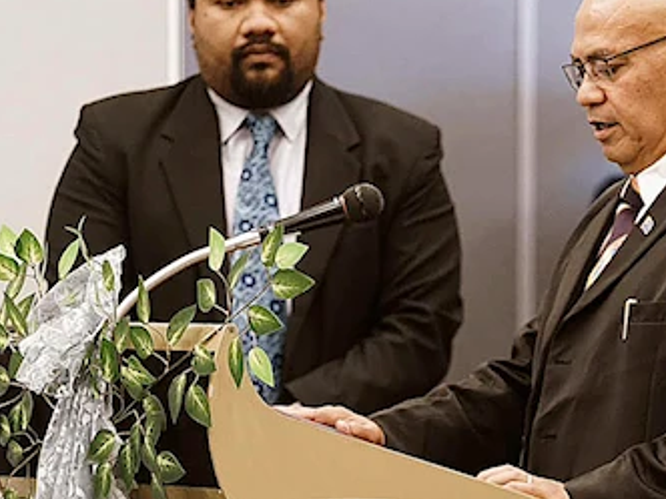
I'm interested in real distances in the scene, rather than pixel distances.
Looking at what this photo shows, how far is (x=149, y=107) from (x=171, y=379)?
3.54 m

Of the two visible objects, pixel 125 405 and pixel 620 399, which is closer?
pixel 125 405

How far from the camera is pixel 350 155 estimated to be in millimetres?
7212

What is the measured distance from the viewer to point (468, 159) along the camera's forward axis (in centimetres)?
892

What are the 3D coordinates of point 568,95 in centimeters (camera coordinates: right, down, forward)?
(60, -39, 902)

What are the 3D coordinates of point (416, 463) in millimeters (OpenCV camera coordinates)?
(98, 253, 4218)

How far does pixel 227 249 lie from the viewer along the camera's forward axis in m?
4.14

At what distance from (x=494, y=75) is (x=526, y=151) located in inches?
8.2

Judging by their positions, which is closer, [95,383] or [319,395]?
[95,383]

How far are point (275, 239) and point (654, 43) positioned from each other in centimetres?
158

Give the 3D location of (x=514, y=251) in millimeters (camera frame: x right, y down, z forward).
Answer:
(456, 5, 8961)

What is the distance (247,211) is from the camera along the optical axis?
23.3 ft

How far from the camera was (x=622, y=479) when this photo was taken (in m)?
4.83

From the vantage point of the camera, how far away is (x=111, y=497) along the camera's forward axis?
4.04 metres

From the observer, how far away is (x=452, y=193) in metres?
8.88

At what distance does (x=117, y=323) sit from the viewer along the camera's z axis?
12.8 ft

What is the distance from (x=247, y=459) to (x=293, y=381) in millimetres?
2952

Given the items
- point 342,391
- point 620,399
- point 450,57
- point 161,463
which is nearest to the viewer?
point 161,463

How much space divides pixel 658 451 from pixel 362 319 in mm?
2216

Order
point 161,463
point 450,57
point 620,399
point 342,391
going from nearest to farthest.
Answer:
point 161,463 → point 620,399 → point 342,391 → point 450,57

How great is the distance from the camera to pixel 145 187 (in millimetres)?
7117

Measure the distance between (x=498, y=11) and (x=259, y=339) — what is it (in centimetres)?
222

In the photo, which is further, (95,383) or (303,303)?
(303,303)
